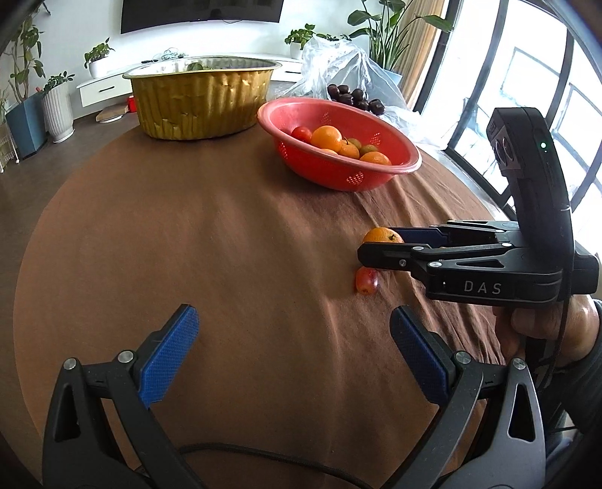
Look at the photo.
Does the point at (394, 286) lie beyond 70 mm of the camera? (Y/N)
Y

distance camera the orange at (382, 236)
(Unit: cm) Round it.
17 cm.

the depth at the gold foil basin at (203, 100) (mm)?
223 mm from the camera.

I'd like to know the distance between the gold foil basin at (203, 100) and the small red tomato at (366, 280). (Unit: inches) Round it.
About 10 in apart.

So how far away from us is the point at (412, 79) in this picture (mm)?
1740 mm.

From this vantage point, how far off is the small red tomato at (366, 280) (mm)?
Somewhere near 161 mm.

